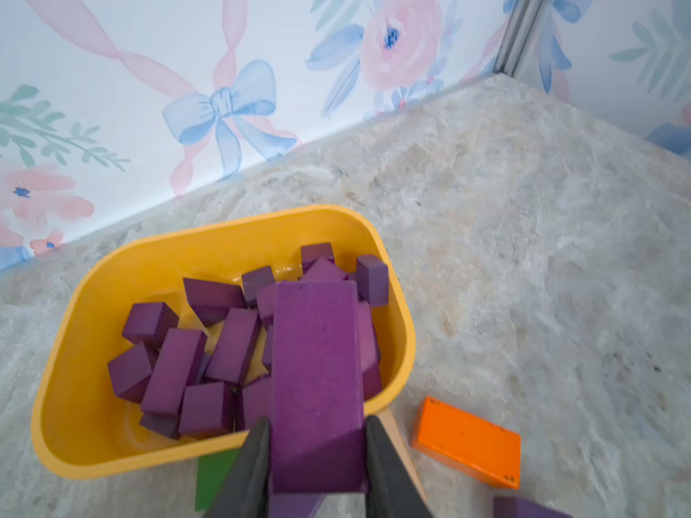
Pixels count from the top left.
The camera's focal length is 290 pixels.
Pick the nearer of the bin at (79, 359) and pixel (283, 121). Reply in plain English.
The bin at (79, 359) is closest.
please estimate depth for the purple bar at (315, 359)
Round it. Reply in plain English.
I'd estimate 0.09m.
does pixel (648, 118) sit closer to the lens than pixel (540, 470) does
no
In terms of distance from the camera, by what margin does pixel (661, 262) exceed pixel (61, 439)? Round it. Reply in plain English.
The gap is 0.15m.
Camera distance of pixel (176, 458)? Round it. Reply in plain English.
Looks like 0.15m.
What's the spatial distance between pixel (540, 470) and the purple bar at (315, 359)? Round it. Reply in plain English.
Roughly 0.21m.
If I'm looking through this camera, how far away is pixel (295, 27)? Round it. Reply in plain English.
About 0.34m.
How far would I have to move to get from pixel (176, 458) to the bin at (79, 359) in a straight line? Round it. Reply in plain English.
~0.11m
